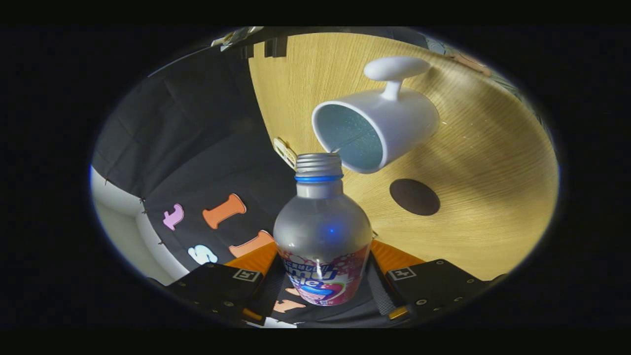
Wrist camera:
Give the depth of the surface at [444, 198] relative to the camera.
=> 154 mm
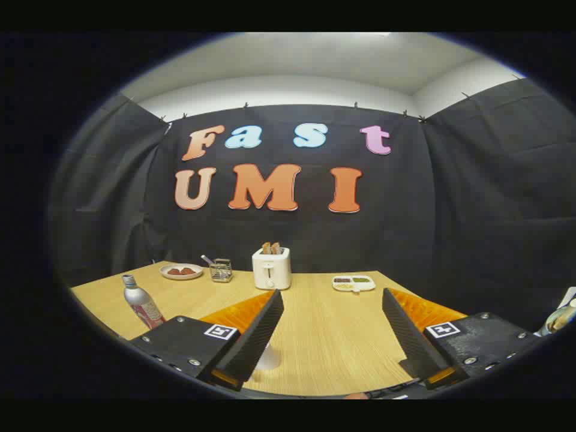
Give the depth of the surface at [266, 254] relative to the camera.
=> 733 mm
